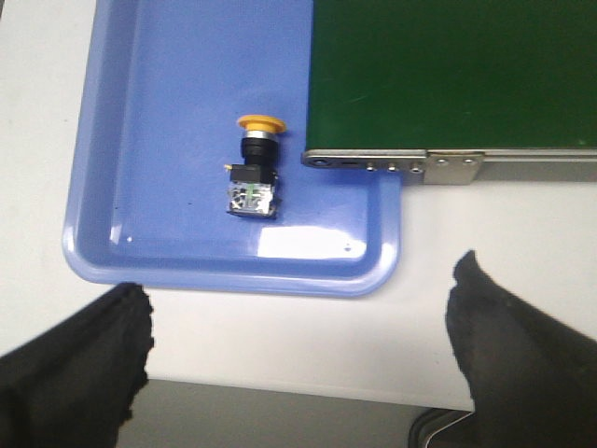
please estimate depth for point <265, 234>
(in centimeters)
Estimated at 36.6 centimeters.
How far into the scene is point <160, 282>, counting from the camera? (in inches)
Around 13.5 inches.
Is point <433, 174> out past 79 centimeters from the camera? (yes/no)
no
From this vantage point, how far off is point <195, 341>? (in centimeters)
Looks like 35.6 centimeters.
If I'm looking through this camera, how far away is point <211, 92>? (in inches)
Maybe 15.8 inches.
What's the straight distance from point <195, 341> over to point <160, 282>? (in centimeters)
I get 5.4 centimeters.
